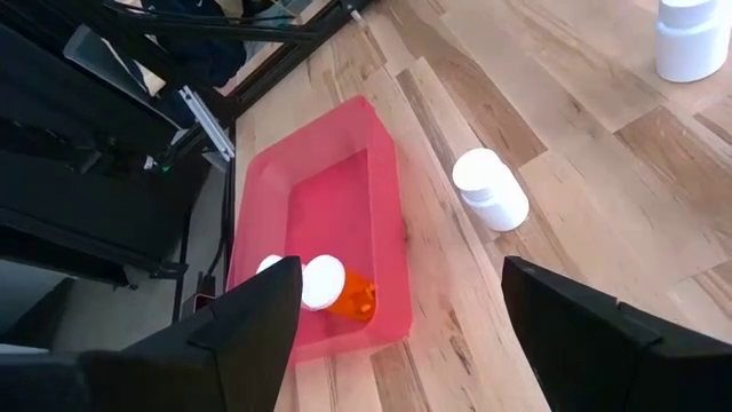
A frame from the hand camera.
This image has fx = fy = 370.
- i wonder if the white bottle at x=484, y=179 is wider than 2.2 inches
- No.
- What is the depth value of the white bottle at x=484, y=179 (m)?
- 0.261 metres.
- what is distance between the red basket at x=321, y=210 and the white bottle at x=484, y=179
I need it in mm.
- 243 millimetres.
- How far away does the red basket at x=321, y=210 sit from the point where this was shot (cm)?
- 45.8 centimetres.
